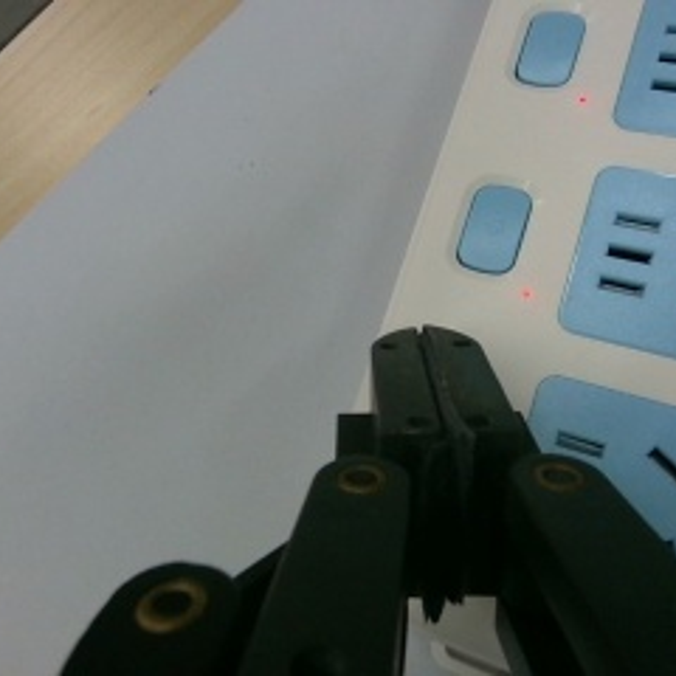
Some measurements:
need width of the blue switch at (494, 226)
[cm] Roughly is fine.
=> ~1 cm
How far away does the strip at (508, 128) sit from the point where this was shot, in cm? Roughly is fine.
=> ~12 cm
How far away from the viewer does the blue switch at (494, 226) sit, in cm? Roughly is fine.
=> ~12 cm
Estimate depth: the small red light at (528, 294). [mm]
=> ~113 mm
